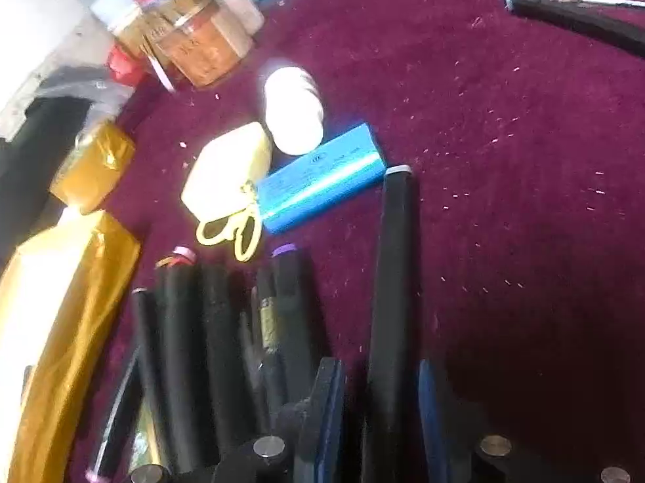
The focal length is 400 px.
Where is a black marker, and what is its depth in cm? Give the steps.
Pixel: (392, 324)
Endpoints: (367, 354), (417, 358)
Apparent span = sqrt((417 - 367)^2 + (358 - 354)^2) = 50 px
True span: about 1.7 cm
Depth = focal length * true span / apparent span = 400 * 1.7 / 50 = 13.6 cm
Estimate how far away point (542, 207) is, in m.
0.146
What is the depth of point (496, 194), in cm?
15.8
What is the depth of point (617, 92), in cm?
15.7
